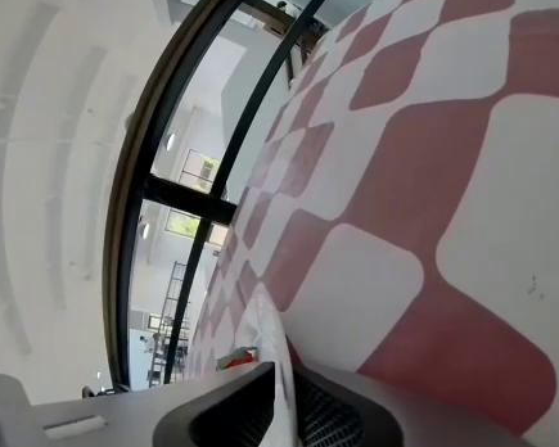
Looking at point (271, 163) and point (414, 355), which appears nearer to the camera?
point (414, 355)

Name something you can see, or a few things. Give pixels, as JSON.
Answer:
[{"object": "strawberry", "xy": [243, 352]}]

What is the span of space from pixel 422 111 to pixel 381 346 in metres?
0.124

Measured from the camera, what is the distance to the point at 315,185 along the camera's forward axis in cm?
16.3

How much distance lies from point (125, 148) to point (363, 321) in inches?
20.89

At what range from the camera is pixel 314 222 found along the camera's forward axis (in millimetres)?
146

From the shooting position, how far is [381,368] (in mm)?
61

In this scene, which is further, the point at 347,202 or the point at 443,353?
the point at 347,202

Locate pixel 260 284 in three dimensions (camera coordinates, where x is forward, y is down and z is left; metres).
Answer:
(0.190, 0.062, 0.020)

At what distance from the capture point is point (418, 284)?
0.211ft

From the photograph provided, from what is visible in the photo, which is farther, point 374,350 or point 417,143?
point 417,143

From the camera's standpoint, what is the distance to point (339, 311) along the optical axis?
0.093 m

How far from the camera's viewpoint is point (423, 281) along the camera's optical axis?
6.3 cm

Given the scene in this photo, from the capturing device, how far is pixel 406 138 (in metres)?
0.095

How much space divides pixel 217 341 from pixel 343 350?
9.87 inches

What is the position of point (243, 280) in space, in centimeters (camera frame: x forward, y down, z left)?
(23.9, 7.2, 4.7)

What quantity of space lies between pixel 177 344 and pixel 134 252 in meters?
0.380

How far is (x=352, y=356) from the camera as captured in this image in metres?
0.074
